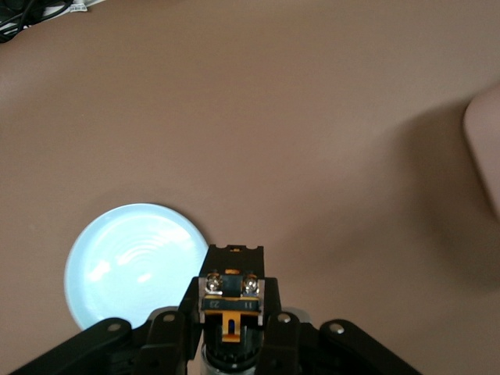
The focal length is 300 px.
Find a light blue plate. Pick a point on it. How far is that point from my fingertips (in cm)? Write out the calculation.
Where the fingertips would meet: pixel (233, 305), depth ≈ 16.4 cm
Light blue plate: pixel (133, 263), depth ≈ 38.4 cm
Forward = object depth − fingertip depth = 38.4 − 16.4 = 22.0 cm
Right of the fingertips ≈ -14.1 cm
Down from the fingertips ≈ 3.0 cm
Straight-line distance = √(forward² + right² + down²) = √(22.0² + (-14.1)² + 3.0²) = 26.3 cm
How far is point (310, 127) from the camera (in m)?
0.411
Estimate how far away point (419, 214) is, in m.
0.401
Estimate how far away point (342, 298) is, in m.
0.390
